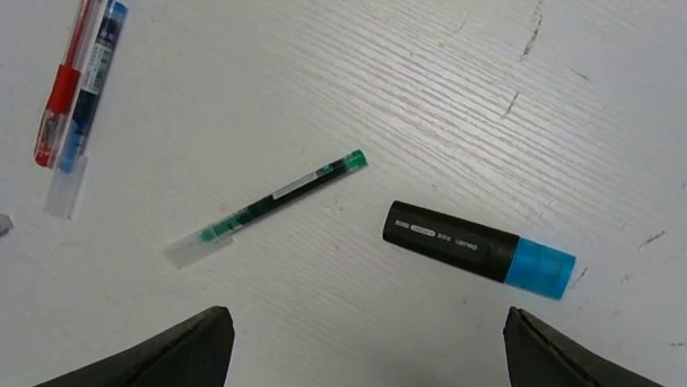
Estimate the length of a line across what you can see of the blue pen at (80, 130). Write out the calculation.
Physical size: about 14.2 cm
Endpoints: (56, 215), (117, 1)
Size in pixels = sqrt((117 - 56)^2 + (215 - 1)^2) = 223 px
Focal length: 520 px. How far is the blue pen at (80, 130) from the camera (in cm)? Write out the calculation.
Depth = focal length * physical size / size in pixels = 520 * 14.2 / 223 = 33.1 cm
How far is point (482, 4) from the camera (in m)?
0.283
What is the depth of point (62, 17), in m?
0.326
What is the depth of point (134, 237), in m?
0.333
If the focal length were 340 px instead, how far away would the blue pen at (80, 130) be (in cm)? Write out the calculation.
Depth = focal length * physical size / size in pixels = 340 * 14.2 / 223 = 21.7 cm
